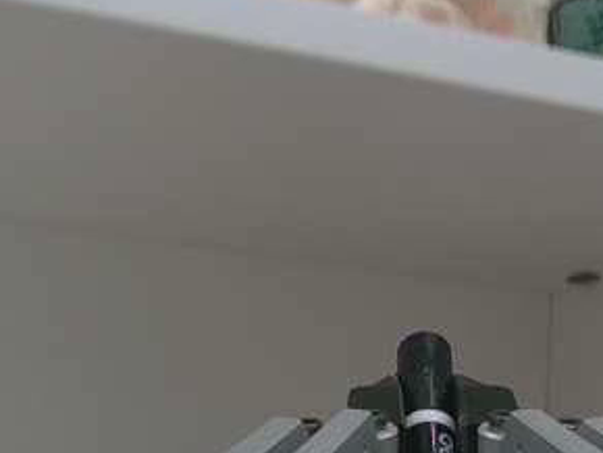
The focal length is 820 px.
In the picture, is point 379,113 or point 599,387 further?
point 599,387

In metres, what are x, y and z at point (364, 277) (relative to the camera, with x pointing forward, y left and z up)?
(0.455, -0.036, -0.029)

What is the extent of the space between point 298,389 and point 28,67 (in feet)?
0.79

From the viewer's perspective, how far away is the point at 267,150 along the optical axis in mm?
295

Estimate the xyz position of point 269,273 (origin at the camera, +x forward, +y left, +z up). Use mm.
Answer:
(448, 17, -26)

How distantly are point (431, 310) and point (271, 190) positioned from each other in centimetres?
16.0

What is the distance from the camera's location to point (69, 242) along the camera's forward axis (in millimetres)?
438

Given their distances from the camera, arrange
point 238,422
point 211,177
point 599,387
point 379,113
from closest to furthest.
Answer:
point 379,113 → point 211,177 → point 599,387 → point 238,422

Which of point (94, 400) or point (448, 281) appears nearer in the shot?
point (94, 400)

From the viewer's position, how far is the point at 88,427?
1.367ft

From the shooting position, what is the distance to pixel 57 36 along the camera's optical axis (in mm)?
232

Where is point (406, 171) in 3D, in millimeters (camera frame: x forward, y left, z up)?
(299, -39, 20)

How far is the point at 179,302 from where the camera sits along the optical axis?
43.8 centimetres

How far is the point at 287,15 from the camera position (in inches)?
8.79

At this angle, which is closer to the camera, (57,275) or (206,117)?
(206,117)

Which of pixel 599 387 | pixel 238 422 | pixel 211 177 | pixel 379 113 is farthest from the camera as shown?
pixel 238 422

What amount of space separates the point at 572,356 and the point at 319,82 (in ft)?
0.86

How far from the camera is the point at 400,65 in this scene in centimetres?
22.5

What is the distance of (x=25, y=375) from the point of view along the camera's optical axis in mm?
419

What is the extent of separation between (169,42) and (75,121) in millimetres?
80

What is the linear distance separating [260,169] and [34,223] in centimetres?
17.4

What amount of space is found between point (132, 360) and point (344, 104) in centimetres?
23.0

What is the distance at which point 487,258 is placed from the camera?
40.0cm
